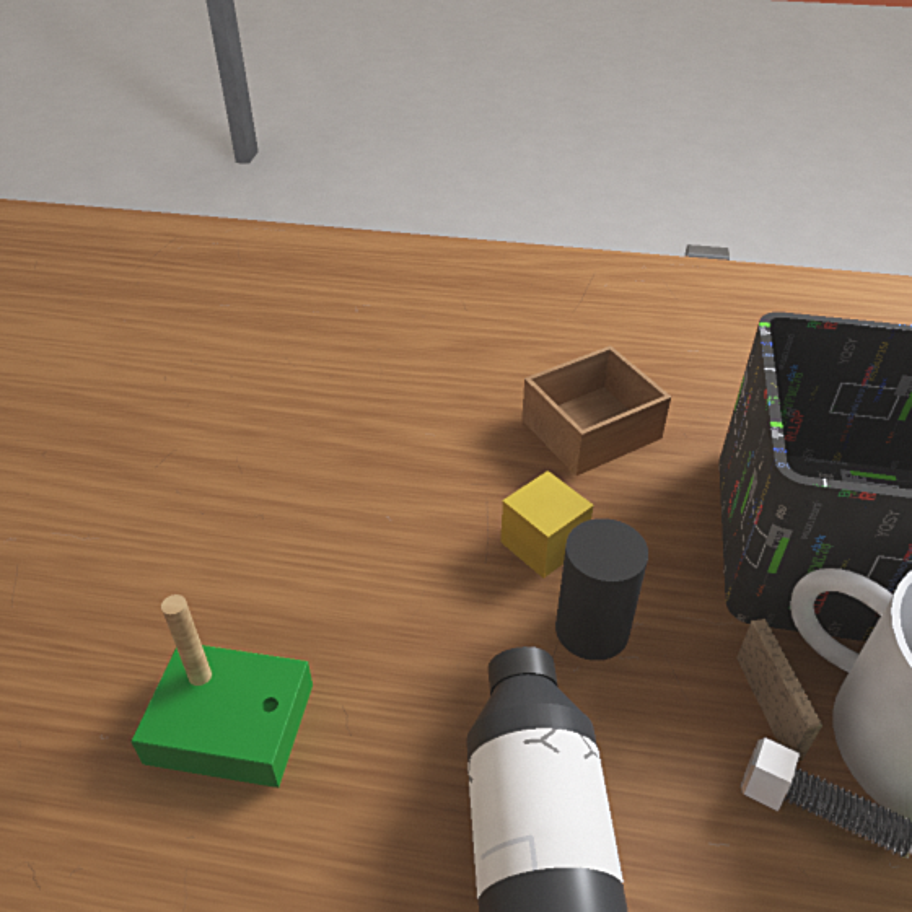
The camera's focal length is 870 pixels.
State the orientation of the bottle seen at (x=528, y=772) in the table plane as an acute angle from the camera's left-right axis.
87°
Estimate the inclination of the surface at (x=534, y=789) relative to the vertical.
82°
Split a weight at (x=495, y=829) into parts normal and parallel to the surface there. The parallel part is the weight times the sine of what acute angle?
46°
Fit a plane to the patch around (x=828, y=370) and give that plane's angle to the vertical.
0°
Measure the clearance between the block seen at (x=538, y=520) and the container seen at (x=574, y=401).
4 cm
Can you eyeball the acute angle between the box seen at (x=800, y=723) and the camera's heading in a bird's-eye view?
11°
